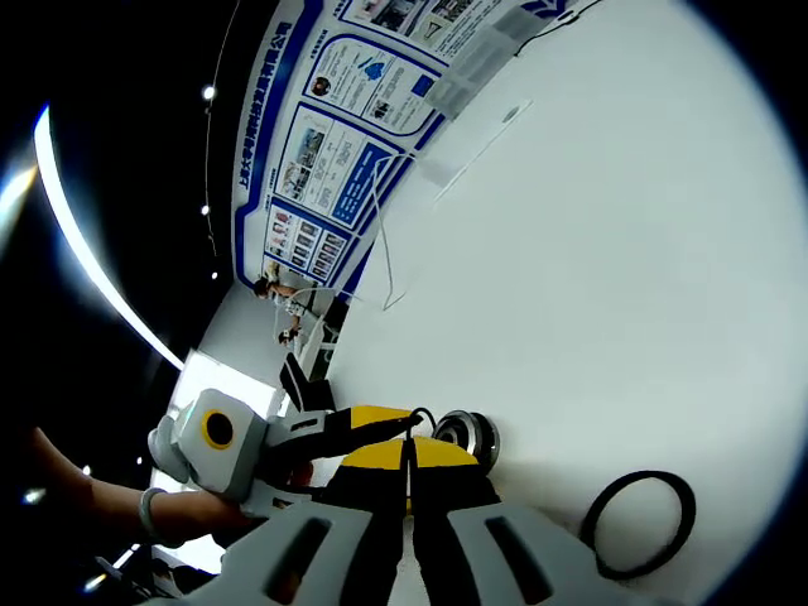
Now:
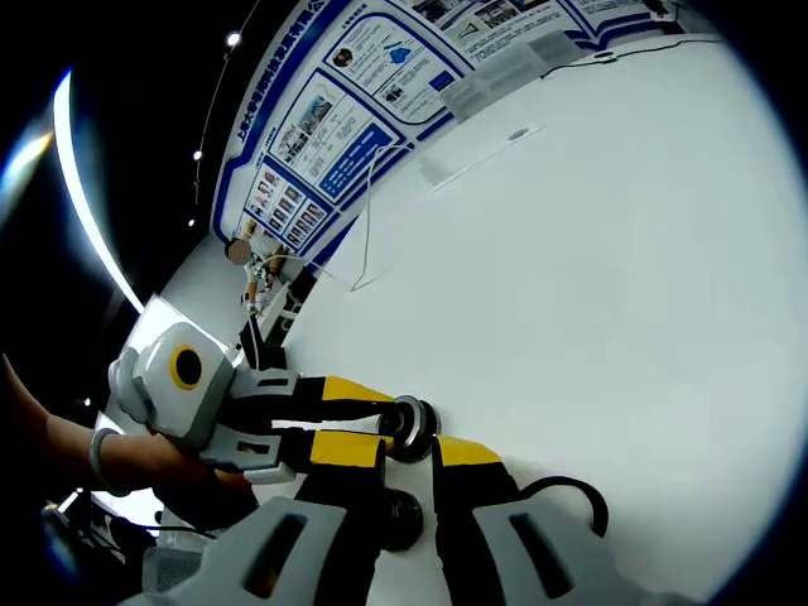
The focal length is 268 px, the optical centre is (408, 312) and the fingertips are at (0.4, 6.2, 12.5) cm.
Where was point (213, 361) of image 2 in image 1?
[244, 419]
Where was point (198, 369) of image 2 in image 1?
[229, 428]
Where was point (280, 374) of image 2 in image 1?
[311, 415]
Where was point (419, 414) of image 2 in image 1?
[473, 428]
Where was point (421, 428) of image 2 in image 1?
[478, 442]
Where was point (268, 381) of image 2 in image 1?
[299, 425]
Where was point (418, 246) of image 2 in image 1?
[439, 251]
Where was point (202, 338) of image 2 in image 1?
[229, 400]
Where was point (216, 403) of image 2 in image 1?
[253, 456]
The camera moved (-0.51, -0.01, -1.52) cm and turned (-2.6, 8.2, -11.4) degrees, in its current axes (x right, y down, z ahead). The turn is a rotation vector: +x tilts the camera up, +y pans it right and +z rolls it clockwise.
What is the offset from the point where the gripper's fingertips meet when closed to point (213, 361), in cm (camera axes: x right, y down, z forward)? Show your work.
Match in image 1: (244, 419)
Lens distortion: too large to triangulate
Estimated depth ~ 14.4 cm
Right of the camera ~ -13.2 cm
Down from the camera ~ 3.4 cm
Offset = (right, down, depth) - fingertips = (-13.2, 3.4, 14.4) - (0.4, 6.2, 12.5) = (-13.6, -2.8, 1.9) cm
Between the fingers? no
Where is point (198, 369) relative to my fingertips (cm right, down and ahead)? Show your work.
Match in image 1: (229, 428)
Lens distortion: too large to triangulate
Estimated depth ~ 13.1 cm
Right of the camera ~ -13.6 cm
Down from the camera ~ 3.7 cm
Offset = (right, down, depth) - fingertips = (-13.6, 3.7, 13.1) - (0.4, 6.2, 12.5) = (-14.0, -2.5, 0.6) cm
Between the fingers? no
